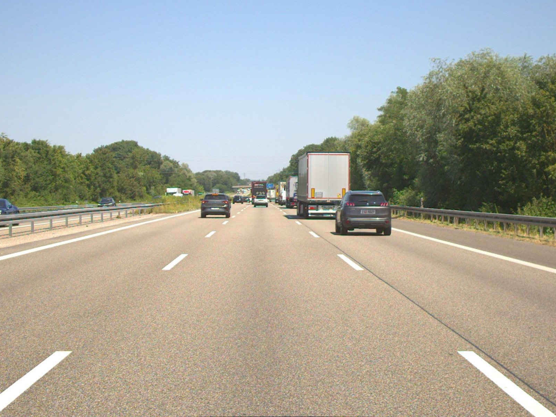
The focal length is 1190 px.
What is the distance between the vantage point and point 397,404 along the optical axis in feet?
28.3

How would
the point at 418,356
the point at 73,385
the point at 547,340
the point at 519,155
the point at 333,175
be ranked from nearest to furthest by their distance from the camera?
the point at 73,385 < the point at 418,356 < the point at 547,340 < the point at 519,155 < the point at 333,175

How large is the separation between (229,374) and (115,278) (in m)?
10.5

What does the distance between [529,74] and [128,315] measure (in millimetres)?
59497

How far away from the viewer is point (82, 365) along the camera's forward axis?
10388 millimetres

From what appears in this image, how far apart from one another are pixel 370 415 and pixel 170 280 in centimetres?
1228

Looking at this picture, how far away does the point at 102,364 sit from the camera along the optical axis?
412 inches

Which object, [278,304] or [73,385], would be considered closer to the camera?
[73,385]

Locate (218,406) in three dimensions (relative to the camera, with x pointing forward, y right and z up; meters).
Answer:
(8.54, -0.42, -1.41)

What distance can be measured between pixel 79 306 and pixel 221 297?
2.35 m

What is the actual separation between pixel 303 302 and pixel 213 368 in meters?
6.22

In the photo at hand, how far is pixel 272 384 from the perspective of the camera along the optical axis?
9528mm

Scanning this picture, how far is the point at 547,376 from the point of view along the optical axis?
9947mm

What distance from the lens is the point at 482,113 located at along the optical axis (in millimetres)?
66355

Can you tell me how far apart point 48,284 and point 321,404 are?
37.2 ft

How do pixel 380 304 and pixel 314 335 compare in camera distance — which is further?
pixel 380 304

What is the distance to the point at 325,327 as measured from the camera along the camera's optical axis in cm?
1337

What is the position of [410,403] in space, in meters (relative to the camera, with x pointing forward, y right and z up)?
(8.78, 0.98, -1.43)

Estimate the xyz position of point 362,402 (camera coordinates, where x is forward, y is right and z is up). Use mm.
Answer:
(8672, 616, -1405)

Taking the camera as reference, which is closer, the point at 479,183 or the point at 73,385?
the point at 73,385

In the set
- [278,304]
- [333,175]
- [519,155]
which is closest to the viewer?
[278,304]

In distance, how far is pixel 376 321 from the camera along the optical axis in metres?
14.1

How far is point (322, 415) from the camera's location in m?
8.12
